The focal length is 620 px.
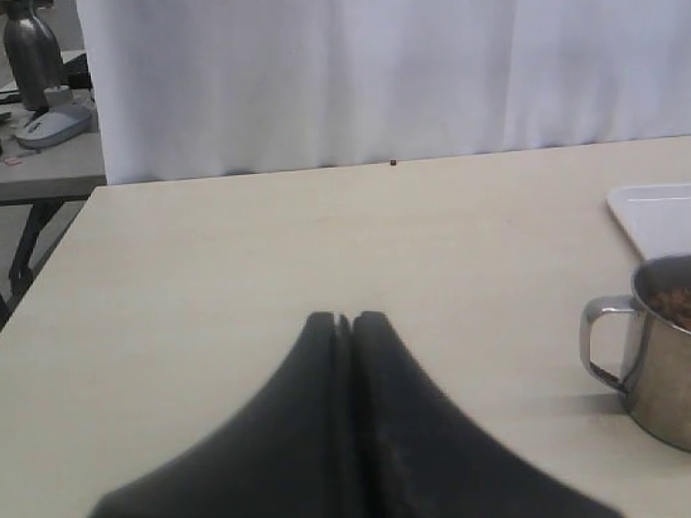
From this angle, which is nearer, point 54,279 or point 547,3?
point 54,279

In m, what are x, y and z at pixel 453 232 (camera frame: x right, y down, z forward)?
(0.095, -0.023, 0.545)

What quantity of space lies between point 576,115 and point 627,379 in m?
0.393

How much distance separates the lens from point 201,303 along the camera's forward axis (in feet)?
1.582

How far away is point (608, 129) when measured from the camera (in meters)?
0.677

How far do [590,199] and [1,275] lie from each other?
2.867 feet

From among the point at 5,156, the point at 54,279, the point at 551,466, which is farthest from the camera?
the point at 5,156

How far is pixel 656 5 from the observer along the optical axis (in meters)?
0.601

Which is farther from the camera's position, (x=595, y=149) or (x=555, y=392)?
(x=595, y=149)

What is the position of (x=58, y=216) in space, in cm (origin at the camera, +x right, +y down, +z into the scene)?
(-46.9, -7.1, 102.8)

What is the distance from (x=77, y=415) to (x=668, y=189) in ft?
1.716

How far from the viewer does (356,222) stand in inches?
22.51

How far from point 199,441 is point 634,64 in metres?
0.560

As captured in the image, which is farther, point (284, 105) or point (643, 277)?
point (284, 105)

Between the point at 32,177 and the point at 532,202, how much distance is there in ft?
1.834

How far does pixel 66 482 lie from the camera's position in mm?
353

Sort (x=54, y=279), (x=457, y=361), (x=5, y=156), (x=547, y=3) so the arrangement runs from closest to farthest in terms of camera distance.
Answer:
(x=457, y=361)
(x=54, y=279)
(x=547, y=3)
(x=5, y=156)

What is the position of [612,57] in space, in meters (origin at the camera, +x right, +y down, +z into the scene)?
(0.275, -0.208, 0.629)

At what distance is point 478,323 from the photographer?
0.439m

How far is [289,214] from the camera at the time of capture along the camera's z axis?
1.943 ft

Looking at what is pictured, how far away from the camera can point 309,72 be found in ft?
2.008

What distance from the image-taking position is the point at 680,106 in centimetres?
66.7

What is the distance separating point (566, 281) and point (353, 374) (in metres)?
0.408
